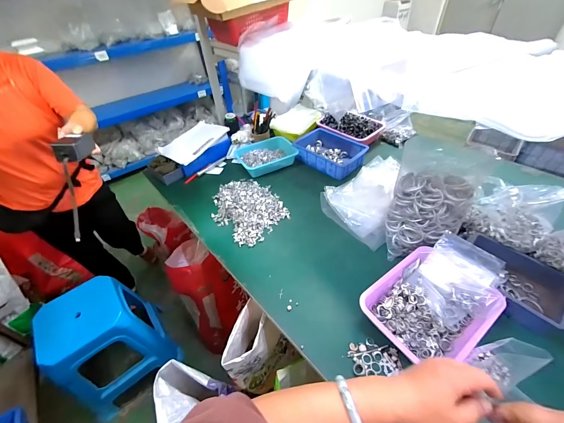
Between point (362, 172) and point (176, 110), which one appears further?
point (176, 110)

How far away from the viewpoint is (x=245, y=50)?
2.935ft

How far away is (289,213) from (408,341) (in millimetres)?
535

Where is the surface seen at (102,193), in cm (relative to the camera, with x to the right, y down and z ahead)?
(-84.3, -8.4, 119.0)

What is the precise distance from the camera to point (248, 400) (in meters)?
0.258

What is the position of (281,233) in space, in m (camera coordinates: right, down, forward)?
(-0.001, 0.076, 0.899)

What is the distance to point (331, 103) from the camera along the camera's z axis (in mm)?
679

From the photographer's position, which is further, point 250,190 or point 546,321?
point 250,190

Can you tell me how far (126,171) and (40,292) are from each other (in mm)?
1232

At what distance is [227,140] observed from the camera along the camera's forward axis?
1.224 m

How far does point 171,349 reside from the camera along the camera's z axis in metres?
1.208

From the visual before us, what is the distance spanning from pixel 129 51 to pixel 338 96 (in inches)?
88.56

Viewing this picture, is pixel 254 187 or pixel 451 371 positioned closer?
pixel 451 371

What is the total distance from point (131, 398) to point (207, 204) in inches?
39.54

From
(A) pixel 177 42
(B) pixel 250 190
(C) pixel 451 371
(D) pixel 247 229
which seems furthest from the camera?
(A) pixel 177 42

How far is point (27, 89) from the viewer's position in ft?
2.782

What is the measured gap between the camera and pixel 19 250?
4.065 feet

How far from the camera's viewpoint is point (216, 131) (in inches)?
47.76

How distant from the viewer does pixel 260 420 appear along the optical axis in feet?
0.797

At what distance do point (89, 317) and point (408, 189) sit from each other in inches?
48.78

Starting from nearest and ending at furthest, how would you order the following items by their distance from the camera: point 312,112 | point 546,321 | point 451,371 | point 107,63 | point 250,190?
point 451,371, point 546,321, point 250,190, point 312,112, point 107,63

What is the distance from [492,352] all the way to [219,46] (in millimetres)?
1307

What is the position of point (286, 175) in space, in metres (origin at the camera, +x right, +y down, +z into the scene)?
(0.020, -0.162, 1.155)
